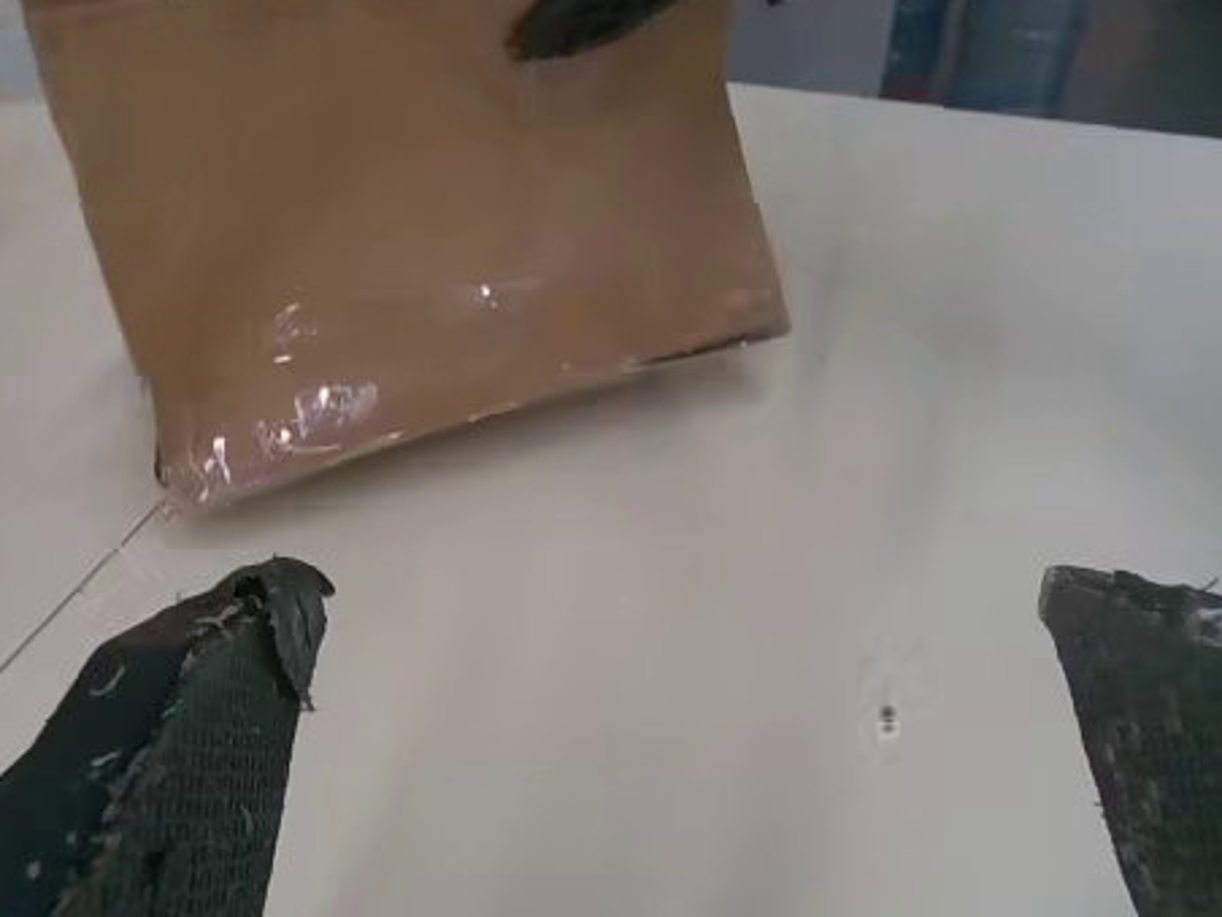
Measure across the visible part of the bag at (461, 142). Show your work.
True size ≈ 20.0 cm
Edge pixels: (99, 251), (723, 64)
Apparent size = √((723 − 99)² + (251 − 64)²) = 651 px
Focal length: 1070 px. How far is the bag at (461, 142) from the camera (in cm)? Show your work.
Depth = focal length × true size ÷ apparent size = 1070 × 20.0 ÷ 651 = 32.9 cm
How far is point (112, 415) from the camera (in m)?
0.36
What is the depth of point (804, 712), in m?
0.28
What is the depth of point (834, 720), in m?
0.28
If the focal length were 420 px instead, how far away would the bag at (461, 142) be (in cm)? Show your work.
Depth = focal length × true size ÷ apparent size = 420 × 20.0 ÷ 651 = 12.9 cm
